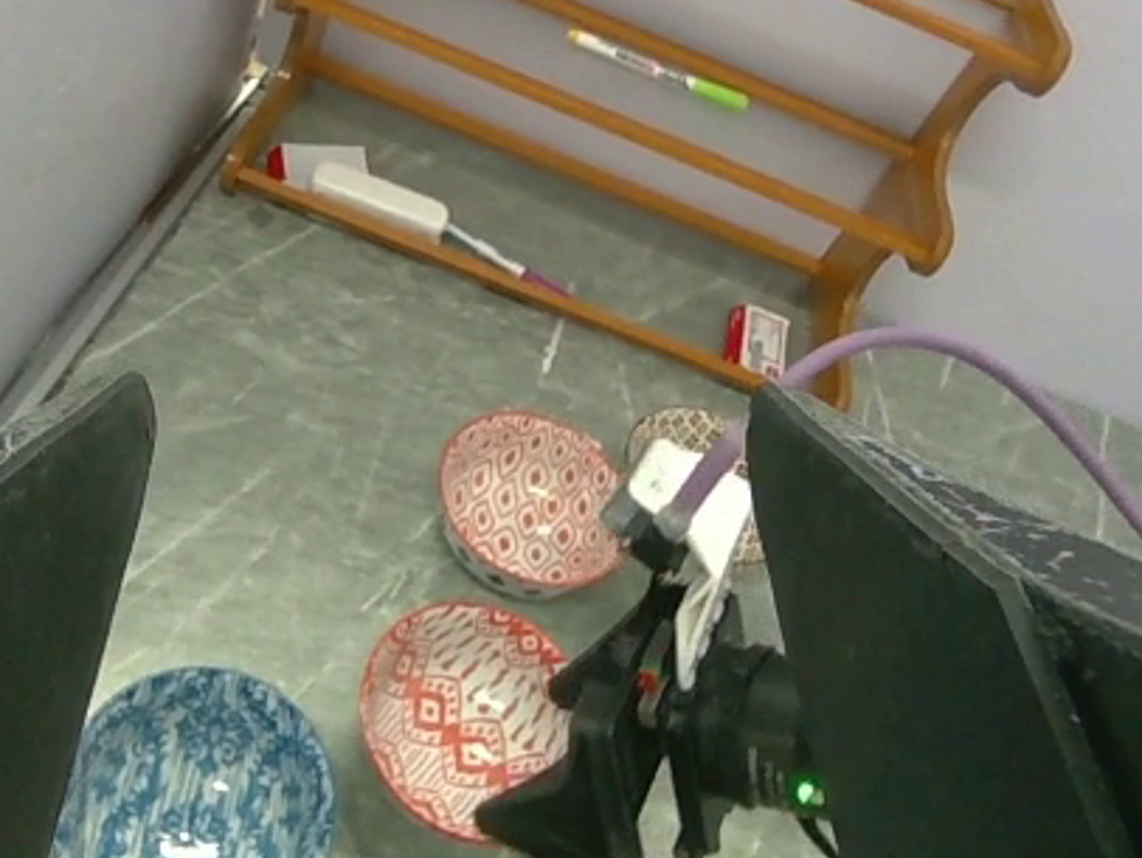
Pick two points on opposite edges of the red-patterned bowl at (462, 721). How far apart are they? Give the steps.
True size ≈ 10.7 cm
Edges: (390, 792), (532, 625)
Size in pixels = √((532 - 390)² + (792 - 625)²) = 219 px
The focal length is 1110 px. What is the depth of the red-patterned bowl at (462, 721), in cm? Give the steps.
Depth = focal length × true size / size in pixels = 1110 × 10.7 / 219 = 54.2 cm
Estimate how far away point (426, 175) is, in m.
0.892
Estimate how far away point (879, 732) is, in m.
0.099
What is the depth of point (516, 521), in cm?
67.1
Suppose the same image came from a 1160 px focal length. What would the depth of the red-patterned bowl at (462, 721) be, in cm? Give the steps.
Depth = focal length × true size / size in pixels = 1160 × 10.7 / 219 = 56.7 cm
